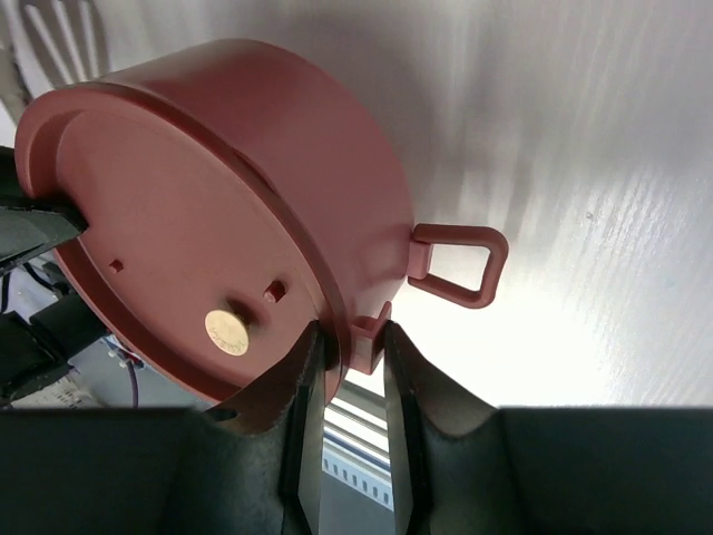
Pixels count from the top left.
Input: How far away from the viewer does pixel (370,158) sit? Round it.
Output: roughly 5 inches
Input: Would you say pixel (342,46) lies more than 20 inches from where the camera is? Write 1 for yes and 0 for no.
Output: 0
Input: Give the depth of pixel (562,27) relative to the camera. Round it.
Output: roughly 6 inches
